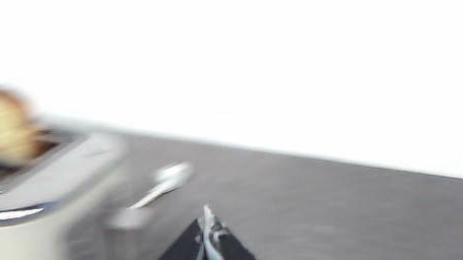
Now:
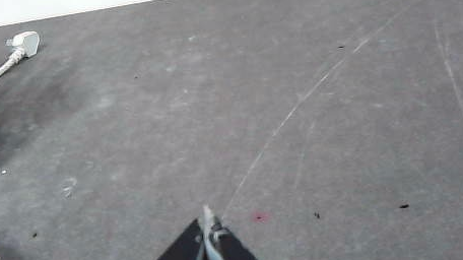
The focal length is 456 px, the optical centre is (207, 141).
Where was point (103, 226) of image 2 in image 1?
out of view
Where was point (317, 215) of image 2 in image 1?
out of view
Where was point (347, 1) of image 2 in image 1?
out of view
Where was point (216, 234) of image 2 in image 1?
on the gripper
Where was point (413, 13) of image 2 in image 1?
out of view
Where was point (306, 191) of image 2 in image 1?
out of view
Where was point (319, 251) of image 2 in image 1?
out of view
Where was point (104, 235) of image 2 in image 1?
out of view
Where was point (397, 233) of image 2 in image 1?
out of view
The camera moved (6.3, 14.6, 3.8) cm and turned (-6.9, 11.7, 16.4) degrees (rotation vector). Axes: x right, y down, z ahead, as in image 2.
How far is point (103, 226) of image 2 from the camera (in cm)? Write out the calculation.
Match in image 1: out of view, so can't triangulate
Estimated depth: about 32.4 cm
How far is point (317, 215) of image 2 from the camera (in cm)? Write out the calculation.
Match in image 1: out of view, so can't triangulate
Estimated depth: about 29.4 cm
